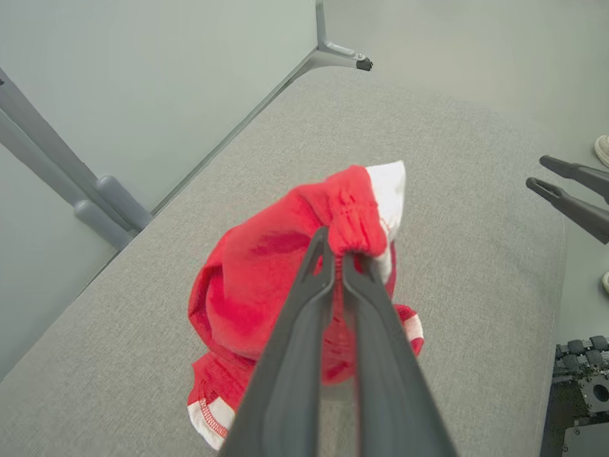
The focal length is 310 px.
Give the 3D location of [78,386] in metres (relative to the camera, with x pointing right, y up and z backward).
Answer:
(-0.201, -0.141, -0.286)

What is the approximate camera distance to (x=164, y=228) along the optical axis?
37.2 cm

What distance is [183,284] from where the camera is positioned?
330 mm

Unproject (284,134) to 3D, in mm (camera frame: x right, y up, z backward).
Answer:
(-27, 132, -437)

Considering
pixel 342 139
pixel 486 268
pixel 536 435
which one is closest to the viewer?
pixel 536 435

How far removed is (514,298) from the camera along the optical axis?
12.00 inches

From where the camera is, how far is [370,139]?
423 mm

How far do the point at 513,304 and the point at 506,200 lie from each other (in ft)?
0.431

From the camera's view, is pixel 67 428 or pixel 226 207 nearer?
pixel 67 428

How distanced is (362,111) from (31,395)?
494 mm

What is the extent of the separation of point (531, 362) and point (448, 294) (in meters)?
0.096

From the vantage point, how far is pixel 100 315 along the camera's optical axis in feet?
1.036

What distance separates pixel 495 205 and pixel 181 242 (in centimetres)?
37.3

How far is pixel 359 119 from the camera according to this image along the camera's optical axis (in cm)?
44.4

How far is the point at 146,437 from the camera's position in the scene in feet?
0.868

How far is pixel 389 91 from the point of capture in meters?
0.476

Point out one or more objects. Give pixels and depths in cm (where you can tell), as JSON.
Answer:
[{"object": "garment", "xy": [253, 286]}, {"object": "tabletop", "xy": [462, 253], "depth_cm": 33.1}]
